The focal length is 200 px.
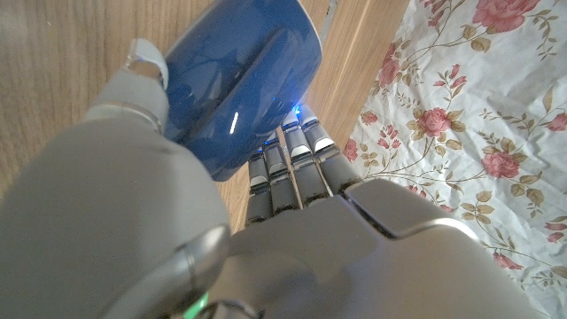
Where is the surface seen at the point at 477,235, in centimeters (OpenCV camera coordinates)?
(40.7, 13.5, 40.8)

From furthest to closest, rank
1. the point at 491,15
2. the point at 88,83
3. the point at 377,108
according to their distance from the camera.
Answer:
1. the point at 377,108
2. the point at 491,15
3. the point at 88,83

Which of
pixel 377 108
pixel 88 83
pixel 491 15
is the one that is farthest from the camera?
pixel 377 108

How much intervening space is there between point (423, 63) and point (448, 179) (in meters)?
0.24

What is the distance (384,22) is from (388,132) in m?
0.23

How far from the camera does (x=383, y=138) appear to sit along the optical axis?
1.686ft

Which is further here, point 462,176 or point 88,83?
point 462,176

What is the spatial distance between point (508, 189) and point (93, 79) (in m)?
0.62

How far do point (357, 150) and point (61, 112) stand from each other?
0.57 meters

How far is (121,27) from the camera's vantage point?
0.17 metres

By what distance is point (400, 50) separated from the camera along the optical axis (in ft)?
1.58

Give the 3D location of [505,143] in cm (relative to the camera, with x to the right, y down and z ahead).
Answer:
(40.7, -3.3, 35.7)

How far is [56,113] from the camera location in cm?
17.0

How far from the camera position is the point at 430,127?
437 millimetres

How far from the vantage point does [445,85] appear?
0.41 metres

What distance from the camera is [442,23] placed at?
1.368 feet

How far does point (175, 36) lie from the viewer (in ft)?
0.66

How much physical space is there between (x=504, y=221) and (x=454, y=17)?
37.9 centimetres

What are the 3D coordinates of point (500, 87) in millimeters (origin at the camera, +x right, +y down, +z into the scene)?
(398, -127, 358)

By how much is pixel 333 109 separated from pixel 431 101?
208mm

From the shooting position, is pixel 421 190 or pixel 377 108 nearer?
pixel 421 190

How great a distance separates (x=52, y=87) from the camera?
0.16m
